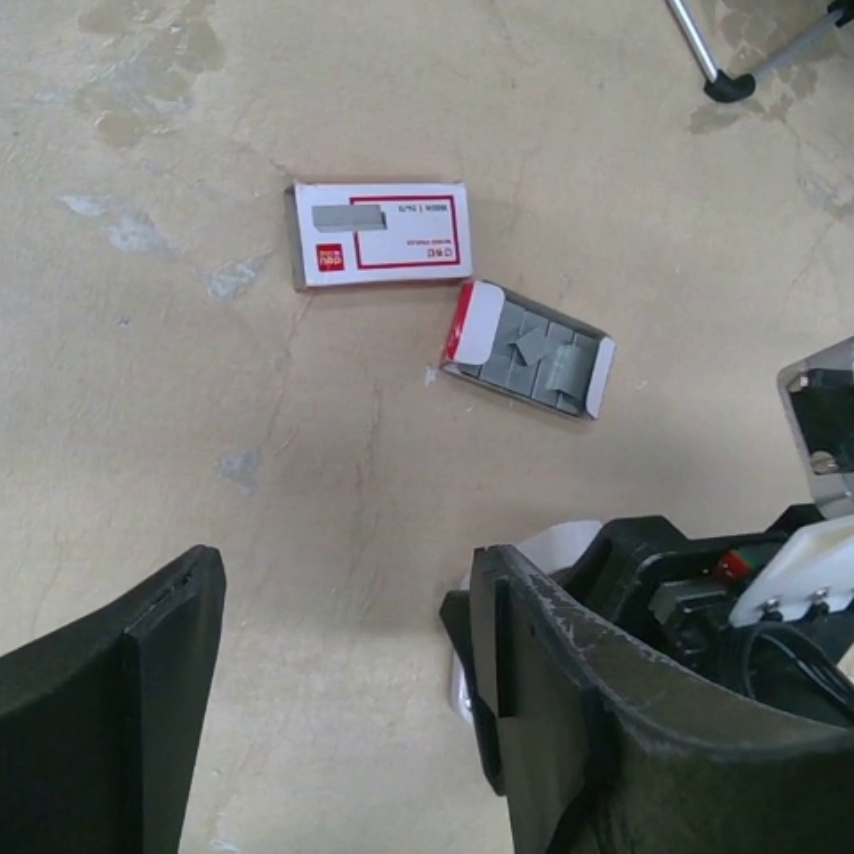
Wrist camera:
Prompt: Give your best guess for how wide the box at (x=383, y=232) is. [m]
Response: 0.036 metres.

